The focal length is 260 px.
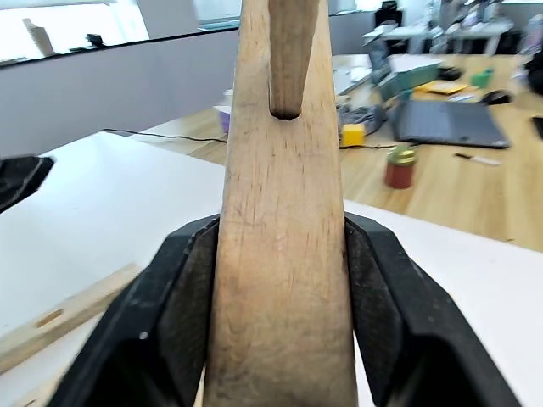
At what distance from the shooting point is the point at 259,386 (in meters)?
0.068

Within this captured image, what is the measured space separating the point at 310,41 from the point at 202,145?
75.6 centimetres

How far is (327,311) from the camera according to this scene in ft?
0.243

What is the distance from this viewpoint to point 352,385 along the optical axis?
6.9cm

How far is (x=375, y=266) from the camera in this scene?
6.2cm

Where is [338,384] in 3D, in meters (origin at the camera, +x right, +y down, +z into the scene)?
(0.016, 0.045, 0.068)

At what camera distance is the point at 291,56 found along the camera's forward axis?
76 mm

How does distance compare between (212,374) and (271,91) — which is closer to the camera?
(212,374)

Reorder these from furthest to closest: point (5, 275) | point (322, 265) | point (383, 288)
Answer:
point (5, 275)
point (322, 265)
point (383, 288)

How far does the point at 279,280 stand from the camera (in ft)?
0.253

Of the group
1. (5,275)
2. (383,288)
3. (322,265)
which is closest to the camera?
(383,288)

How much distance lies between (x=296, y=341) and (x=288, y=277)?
0.017 m

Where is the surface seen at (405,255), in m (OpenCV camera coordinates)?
(0.032, 0.011, 0.064)

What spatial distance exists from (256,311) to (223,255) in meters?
0.019

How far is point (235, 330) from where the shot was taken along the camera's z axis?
0.236ft

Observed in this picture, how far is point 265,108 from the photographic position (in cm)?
10.0

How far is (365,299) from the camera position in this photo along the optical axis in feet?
0.221

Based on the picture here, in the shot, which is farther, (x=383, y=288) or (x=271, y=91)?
(x=271, y=91)

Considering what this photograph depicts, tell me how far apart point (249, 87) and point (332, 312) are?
88 millimetres

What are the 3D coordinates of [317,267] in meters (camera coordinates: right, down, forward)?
(0.013, 0.017, 0.079)

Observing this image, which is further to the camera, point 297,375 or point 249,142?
point 249,142

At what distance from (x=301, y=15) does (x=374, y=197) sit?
449 millimetres
